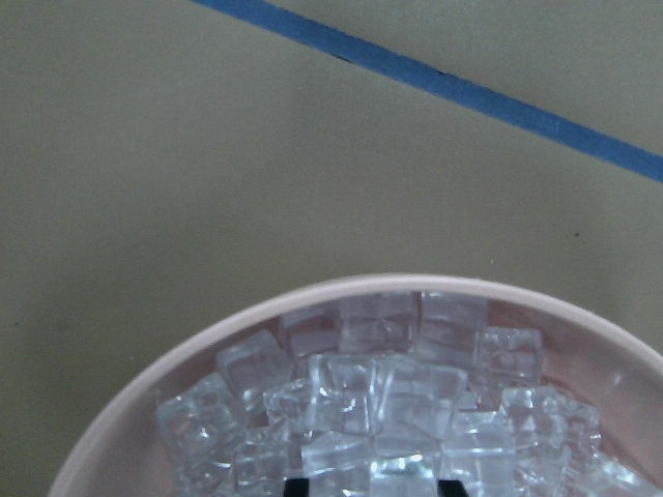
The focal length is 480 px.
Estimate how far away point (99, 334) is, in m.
0.21
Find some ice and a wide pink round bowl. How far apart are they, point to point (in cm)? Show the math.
Ice: pixel (254, 364), depth ≈ 17.2 cm
Wide pink round bowl: pixel (599, 362), depth ≈ 14.5 cm
Difference across the image ≈ 10.9 cm
Depth difference = 17.2 - 14.5 = 2.7 cm
Distance = sqrt(difference across the image^2 + depth difference^2) = sqrt(10.9^2 + 2.7^2) = 11.2 cm
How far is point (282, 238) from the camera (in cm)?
20.9
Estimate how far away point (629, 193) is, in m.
0.21
